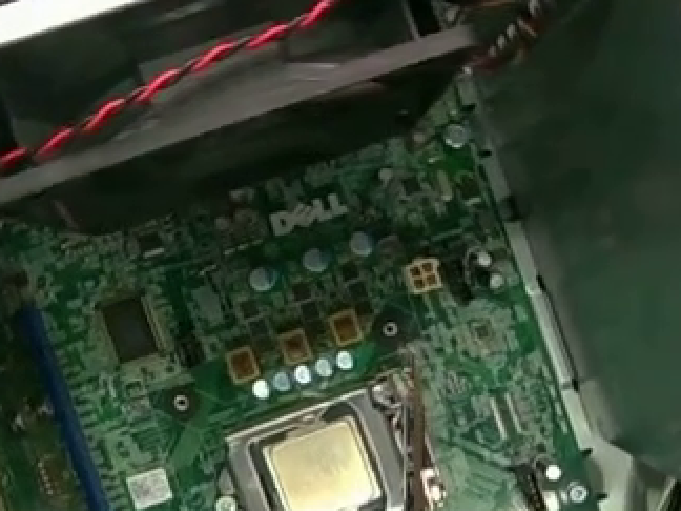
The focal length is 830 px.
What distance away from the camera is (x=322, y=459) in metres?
0.28

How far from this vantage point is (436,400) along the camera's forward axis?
28.7 cm

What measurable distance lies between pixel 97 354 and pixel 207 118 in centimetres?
16.2

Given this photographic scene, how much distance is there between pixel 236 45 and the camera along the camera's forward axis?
0.14 meters

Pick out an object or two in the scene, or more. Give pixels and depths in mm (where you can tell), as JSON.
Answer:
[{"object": "green motherboard", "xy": [181, 293], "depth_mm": 284}, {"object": "red-and-black twisted wire", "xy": [202, 64]}, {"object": "processor socket", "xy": [320, 482], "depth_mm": 279}]

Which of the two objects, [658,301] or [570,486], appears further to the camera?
[570,486]

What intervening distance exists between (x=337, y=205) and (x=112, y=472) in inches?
4.66

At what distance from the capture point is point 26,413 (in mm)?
244

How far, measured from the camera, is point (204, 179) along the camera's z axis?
0.21 m

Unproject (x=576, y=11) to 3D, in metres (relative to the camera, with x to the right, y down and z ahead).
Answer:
(0.056, -0.057, 0.195)

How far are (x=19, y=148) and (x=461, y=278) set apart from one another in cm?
17.6

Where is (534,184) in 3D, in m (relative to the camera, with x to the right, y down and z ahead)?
(0.064, -0.023, 0.272)

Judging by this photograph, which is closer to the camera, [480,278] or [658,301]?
[658,301]

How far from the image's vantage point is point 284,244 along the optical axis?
0.29 m

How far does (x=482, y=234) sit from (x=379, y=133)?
79 mm

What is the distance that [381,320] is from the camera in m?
0.29

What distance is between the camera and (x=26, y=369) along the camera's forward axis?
0.838ft

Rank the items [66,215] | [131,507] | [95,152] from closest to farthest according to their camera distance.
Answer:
[95,152] < [66,215] < [131,507]
